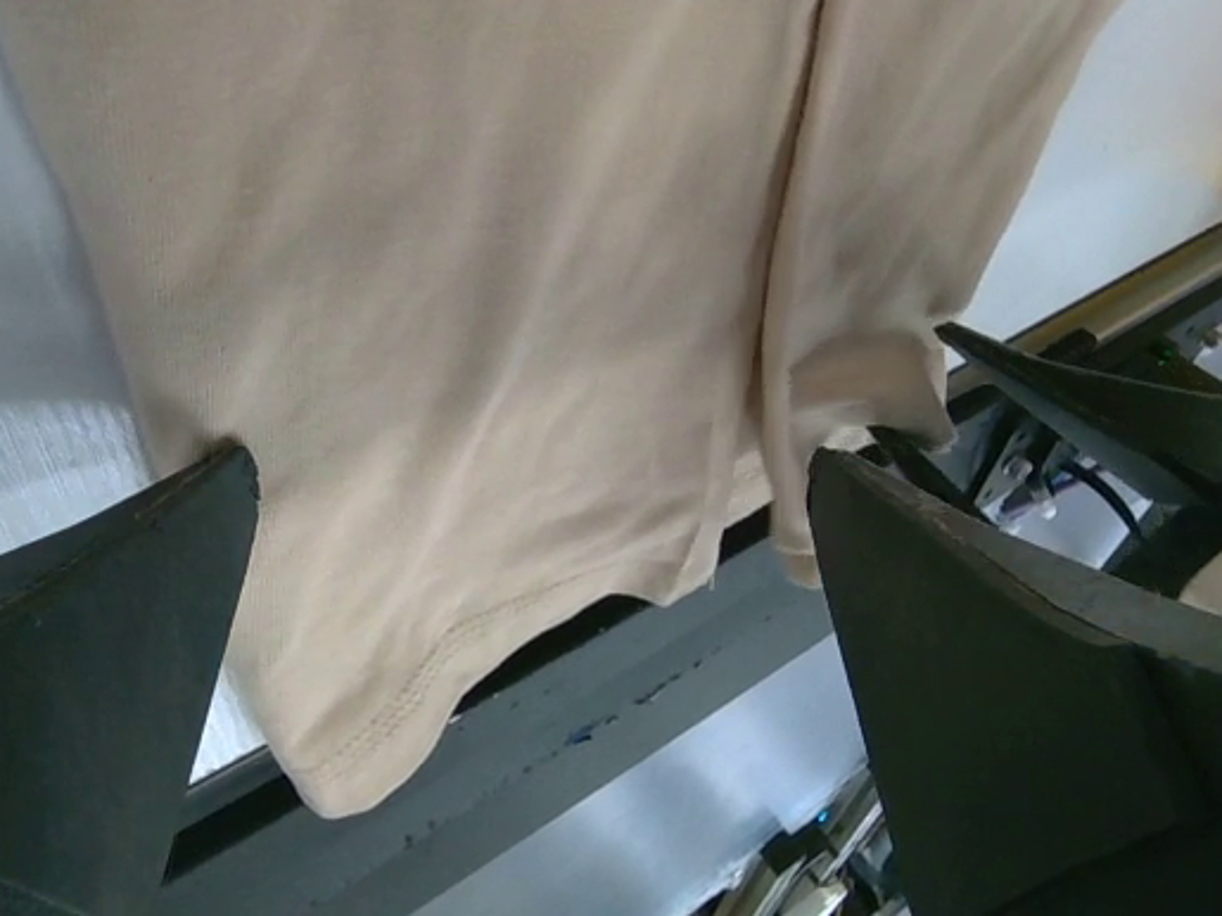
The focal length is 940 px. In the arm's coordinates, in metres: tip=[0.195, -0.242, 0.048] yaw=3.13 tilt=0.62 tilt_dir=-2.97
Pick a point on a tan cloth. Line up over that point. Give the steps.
Tan cloth: at (487, 202)
Where the gripper would land: (400, 339)
Offset right in the image ≈ 0.019 m
Offset up in the image ≈ 0.022 m
Image right, in the arm's axes = (cos(yaw), sin(yaw)) = (cos(3.13), sin(3.13)) = (-1.000, 0.012)
Image up, in the arm's axes = (-sin(yaw), cos(yaw)) = (-0.012, -1.000)
Move = offset right × image right + offset up × image up = 0.019 × (-1.000, 0.012) + 0.022 × (-0.012, -1.000) = (-0.019, -0.022) m
Goal = tip + move = (0.195, -0.242) + (-0.019, -0.022) = (0.176, -0.264) m
Length of the move = √((-0.019)² + (-0.022)²) = 0.029 m
Lined up before the move (within 0.02 m)? 0.029 ≥ 0.02, so no
